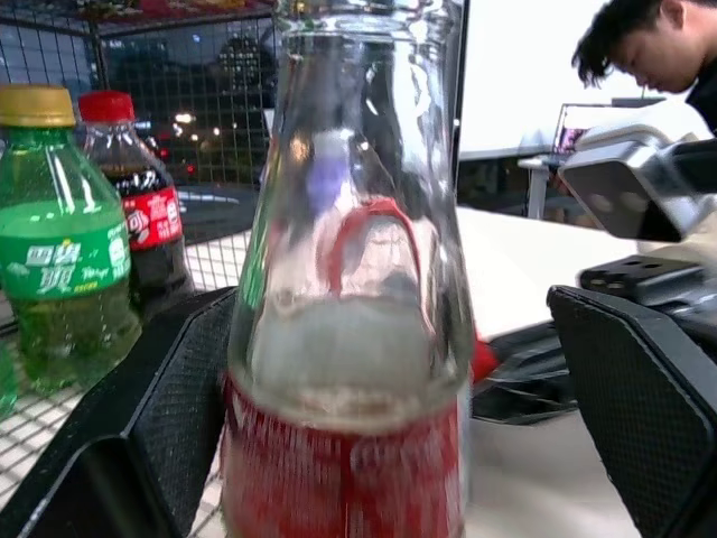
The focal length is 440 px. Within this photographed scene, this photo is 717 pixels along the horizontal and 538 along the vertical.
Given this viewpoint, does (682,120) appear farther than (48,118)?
No

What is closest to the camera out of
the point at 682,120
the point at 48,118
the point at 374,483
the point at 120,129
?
the point at 374,483

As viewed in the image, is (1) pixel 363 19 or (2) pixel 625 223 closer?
(1) pixel 363 19

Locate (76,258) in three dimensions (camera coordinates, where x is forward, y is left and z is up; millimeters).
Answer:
(214, 139, 4)

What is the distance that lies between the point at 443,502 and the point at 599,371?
0.04 metres

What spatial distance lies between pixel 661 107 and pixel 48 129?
0.26 m

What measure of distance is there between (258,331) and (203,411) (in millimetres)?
18

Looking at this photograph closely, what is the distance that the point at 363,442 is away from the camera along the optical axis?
6.4 centimetres

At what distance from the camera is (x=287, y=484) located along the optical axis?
6.6 centimetres

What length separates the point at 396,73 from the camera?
7.0 centimetres

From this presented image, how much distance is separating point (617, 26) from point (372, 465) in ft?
3.71

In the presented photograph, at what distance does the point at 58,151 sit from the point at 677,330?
0.25m

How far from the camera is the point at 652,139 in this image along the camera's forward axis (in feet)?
0.43

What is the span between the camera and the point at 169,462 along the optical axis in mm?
63

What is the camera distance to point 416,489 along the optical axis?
0.07m

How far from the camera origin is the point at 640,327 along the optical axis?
70mm

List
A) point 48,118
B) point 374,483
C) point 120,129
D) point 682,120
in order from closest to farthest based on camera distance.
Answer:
point 374,483, point 682,120, point 48,118, point 120,129

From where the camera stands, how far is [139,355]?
6.5cm

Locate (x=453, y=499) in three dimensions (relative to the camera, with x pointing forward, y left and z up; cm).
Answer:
(7.6, -1.6, -4.0)

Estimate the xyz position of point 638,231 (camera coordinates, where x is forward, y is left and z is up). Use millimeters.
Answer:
(153, -97, 12)

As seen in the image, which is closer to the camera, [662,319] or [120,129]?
[662,319]

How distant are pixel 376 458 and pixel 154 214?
0.840 ft

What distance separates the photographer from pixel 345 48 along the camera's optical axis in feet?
0.22
